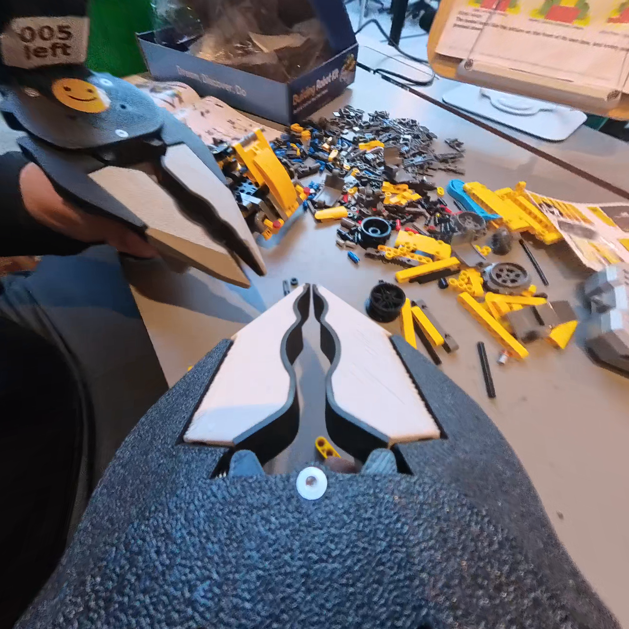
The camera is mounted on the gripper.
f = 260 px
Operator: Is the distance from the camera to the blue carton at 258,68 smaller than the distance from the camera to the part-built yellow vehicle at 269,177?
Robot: no
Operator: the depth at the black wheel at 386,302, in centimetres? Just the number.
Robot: 22.3
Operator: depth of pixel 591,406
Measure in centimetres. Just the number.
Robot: 19.9
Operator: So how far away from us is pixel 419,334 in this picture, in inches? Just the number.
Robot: 8.9
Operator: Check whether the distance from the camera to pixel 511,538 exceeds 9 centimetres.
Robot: no
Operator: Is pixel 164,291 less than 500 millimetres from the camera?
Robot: yes
